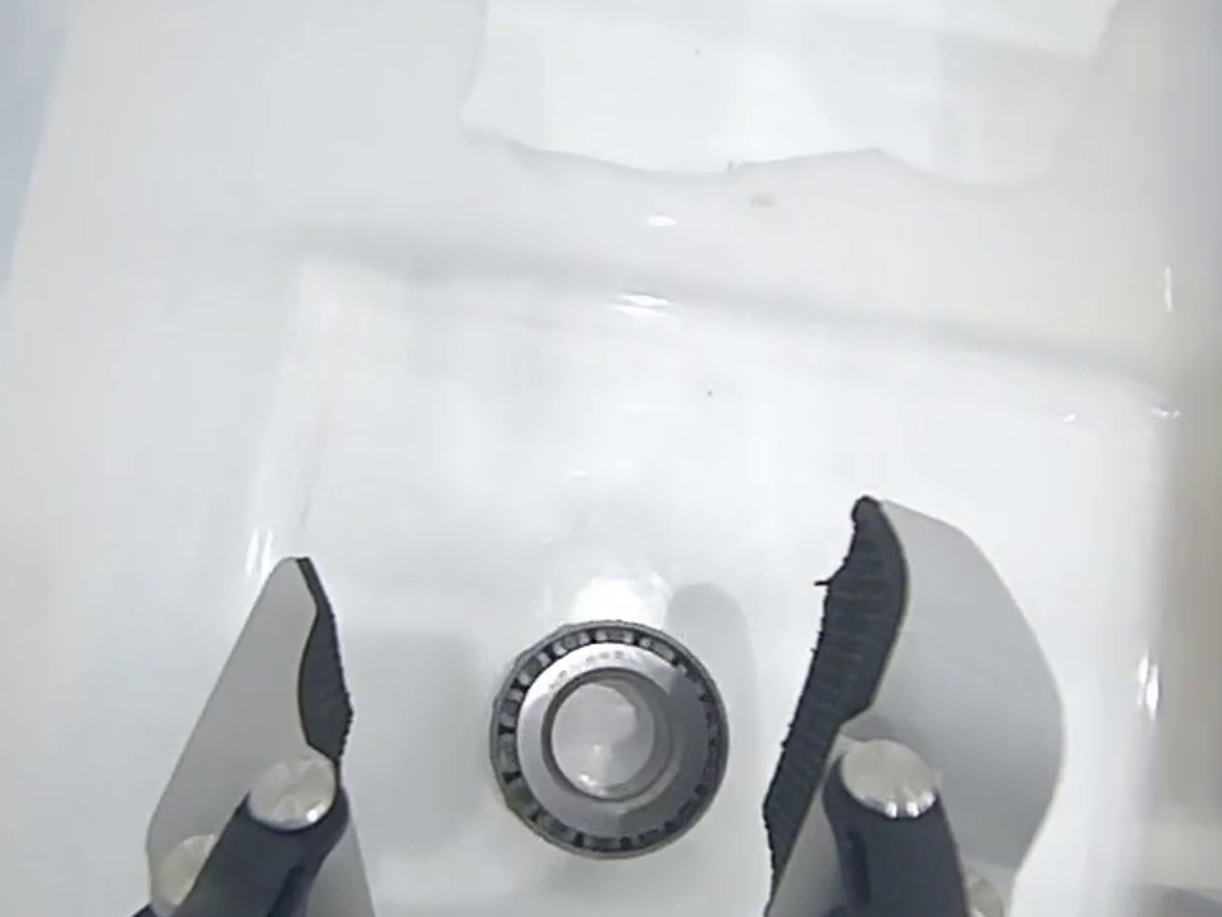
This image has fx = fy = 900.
Do you know how wide the small steel bearing is (cm)?
Answer: 3.7 centimeters.
Give me the range from the camera to the small steel bearing. Answer in cm.
Answer: 15.2 centimeters.
